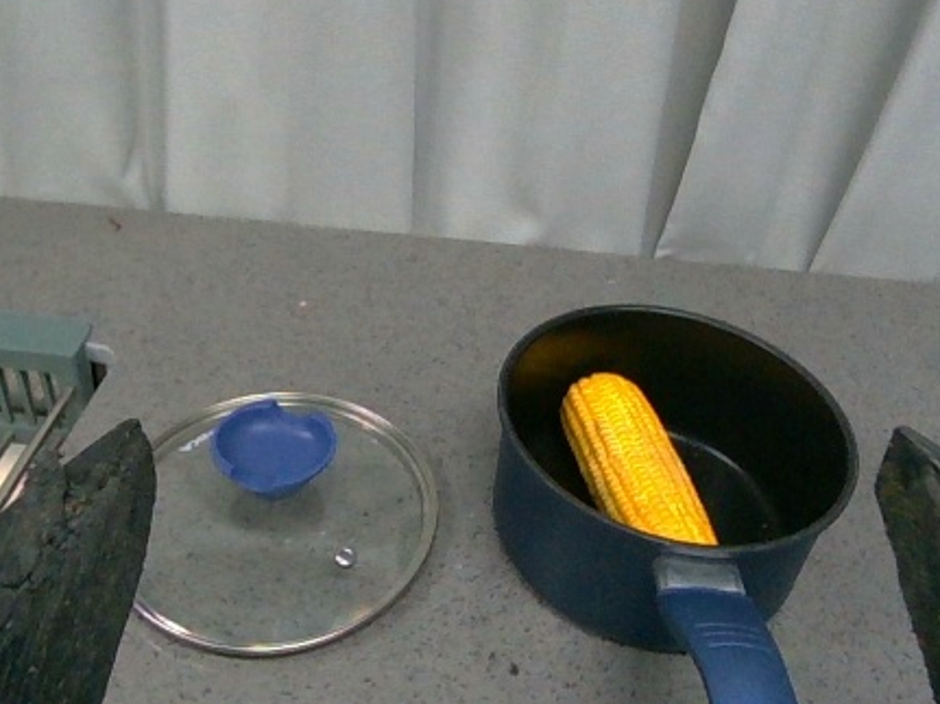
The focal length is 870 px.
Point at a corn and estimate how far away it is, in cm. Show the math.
Position in the image: (631, 465)
Opposite edges: (589, 491), (673, 449)
Size in the image = sqrt((673 - 589)^2 + (491 - 449)^2) = 94 px
Real size: about 4.7 cm
Distance from the camera = focal length * real size / size in the image = 870 * 4.7 / 94 = 43.5 cm
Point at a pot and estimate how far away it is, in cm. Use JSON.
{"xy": [762, 434], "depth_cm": 48.0}
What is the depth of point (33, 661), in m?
0.07
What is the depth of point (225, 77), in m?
0.66
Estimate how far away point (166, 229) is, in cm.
70.0
